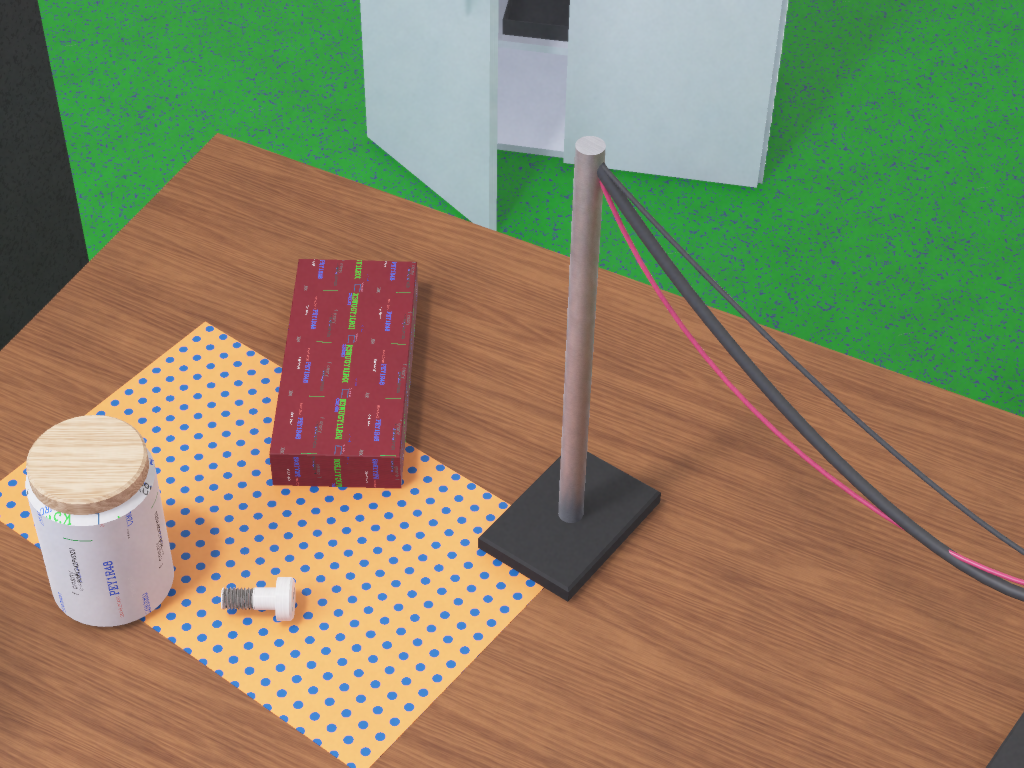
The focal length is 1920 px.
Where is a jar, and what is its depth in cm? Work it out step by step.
Pixel: (99, 520)
Edges: (78, 417), (119, 624)
Apparent size = √((119 − 78)² + (624 − 417)²) = 211 px
Physical size ≈ 15.0 cm
Distance = focal length × physical size / apparent size = 1920 × 15.0 / 211 = 136.5 cm
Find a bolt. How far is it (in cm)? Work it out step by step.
Pixel: (263, 598)
Edges: (221, 599), (294, 599)
Apparent size = 294 − 221 = 73 px
Physical size ≈ 5.3 cm
Distance = focal length × physical size / apparent size = 1920 × 5.3 / 73 = 139.4 cm
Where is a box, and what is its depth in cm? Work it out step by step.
Pixel: (346, 375)
Edges: (282, 368), (410, 379)
Apparent size = √((410 − 282)² + (379 − 368)²) = 128 px
Physical size ≈ 9.8 cm
Distance = focal length × physical size / apparent size = 1920 × 9.8 / 128 = 147.0 cm
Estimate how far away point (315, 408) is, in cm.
143.6
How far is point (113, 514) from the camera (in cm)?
125.7
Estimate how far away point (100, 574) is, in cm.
129.0
